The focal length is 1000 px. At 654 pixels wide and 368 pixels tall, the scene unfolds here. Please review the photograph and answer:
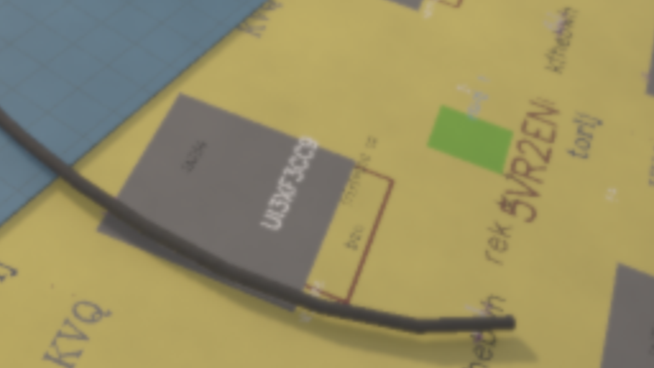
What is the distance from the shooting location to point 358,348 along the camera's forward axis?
0.41 metres

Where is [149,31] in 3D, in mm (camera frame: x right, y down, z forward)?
(-88, -75, 493)

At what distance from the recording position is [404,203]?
1.520ft

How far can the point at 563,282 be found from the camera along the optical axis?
455mm

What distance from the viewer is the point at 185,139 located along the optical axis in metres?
0.46

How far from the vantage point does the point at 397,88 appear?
0.51 m

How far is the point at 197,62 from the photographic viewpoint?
1.611 feet

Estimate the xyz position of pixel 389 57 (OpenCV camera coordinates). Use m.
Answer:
(0.031, -0.064, 0.525)

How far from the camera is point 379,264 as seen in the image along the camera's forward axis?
43.7cm

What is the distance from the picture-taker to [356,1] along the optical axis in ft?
1.80

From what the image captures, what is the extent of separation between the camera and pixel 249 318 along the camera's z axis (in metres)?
0.40
